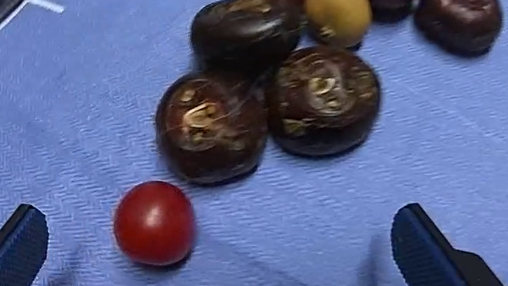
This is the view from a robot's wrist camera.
How wide must the gripper open to fit around the red tomato seen at (x=153, y=220) in inches? Format: JSON
=> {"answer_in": 1.0}
Depth to the red tomato seen at (x=153, y=220), please. Give it in inches. Format: JSON
=> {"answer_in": 4.8}
